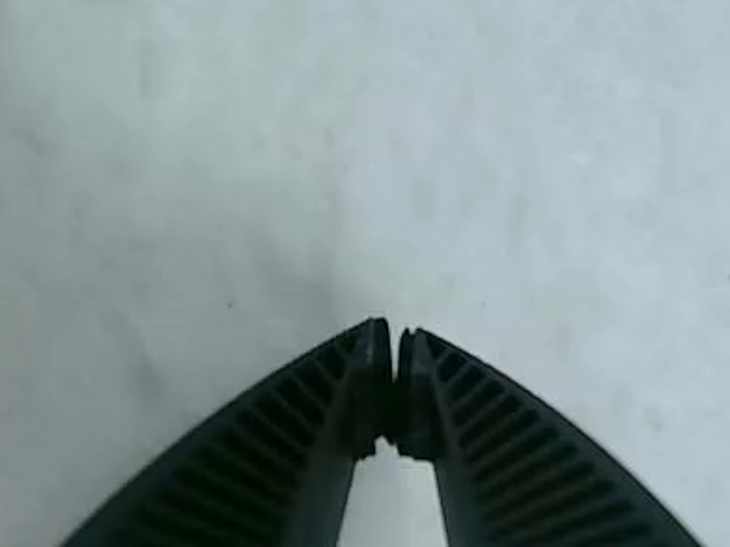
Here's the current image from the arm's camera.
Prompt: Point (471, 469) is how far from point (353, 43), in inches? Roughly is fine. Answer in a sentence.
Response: The estimated distance from point (471, 469) to point (353, 43) is 3in.

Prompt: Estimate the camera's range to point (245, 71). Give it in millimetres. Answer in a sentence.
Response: The range from the camera to point (245, 71) is 129mm.

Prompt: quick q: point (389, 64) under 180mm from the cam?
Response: yes

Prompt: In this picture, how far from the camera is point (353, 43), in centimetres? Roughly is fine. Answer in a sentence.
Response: The z-distance from the camera to point (353, 43) is 13cm.

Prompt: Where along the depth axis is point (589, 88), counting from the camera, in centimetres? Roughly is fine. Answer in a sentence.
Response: The distance between the lens and point (589, 88) is 13cm.

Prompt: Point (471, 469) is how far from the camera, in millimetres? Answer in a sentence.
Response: In camera coordinates, point (471, 469) has a depth of 98mm.

